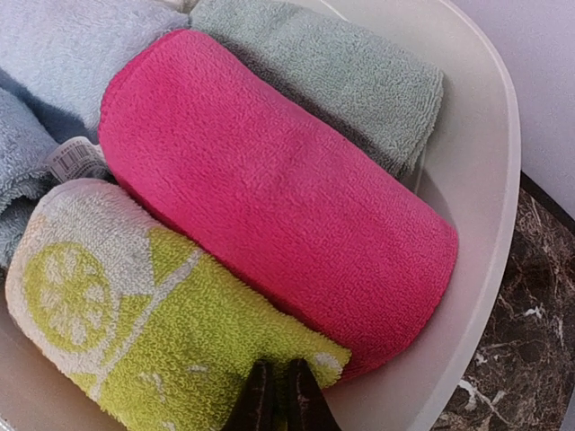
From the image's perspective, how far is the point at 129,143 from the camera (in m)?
0.105

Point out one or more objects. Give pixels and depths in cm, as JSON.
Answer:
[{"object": "folded grey-green towel", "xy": [341, 72], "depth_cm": 13.4}, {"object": "rolled hot pink terry towel", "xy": [270, 206], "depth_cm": 9.5}, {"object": "white plastic basin", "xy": [476, 224], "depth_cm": 10.9}, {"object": "pale blue towel", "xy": [54, 54], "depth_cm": 10.6}]

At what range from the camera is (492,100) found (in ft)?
0.403

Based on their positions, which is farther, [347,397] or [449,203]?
[449,203]

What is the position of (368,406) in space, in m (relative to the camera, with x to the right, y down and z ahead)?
(0.033, 0.070, 0.095)

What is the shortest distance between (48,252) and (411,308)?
0.126 metres

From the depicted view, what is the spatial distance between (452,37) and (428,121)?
0.059m

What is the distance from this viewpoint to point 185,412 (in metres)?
0.074

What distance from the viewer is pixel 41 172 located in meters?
0.101

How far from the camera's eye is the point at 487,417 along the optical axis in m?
0.154

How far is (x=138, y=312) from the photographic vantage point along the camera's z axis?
8.1 centimetres

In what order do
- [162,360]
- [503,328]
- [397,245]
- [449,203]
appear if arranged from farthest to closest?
[503,328] → [449,203] → [397,245] → [162,360]

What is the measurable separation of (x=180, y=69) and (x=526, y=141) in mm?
258

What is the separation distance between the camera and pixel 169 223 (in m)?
0.104

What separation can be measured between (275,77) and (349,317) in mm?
107

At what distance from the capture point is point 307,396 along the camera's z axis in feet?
0.228

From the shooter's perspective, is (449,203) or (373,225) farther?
(449,203)

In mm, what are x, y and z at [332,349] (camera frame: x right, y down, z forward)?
(18, 44, 94)
